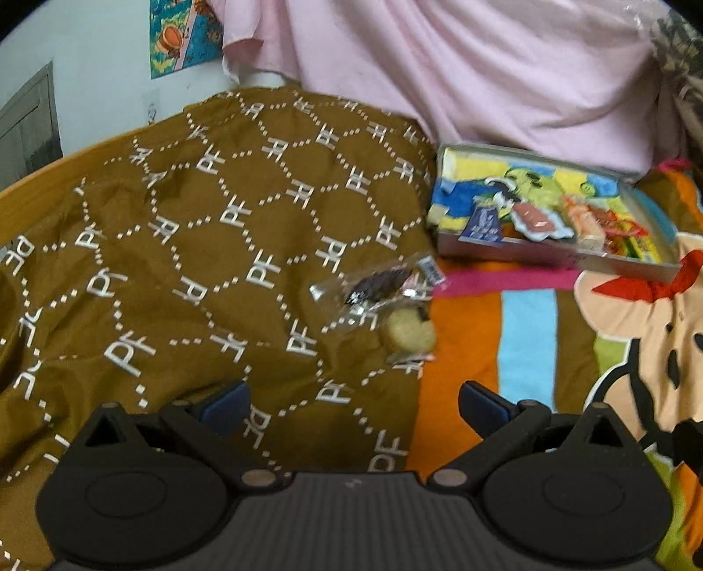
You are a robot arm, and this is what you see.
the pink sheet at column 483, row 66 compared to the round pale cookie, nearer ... The round pale cookie.
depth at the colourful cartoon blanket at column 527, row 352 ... 27.9 cm.
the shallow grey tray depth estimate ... 31.8 cm.
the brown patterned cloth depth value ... 26.6 cm.
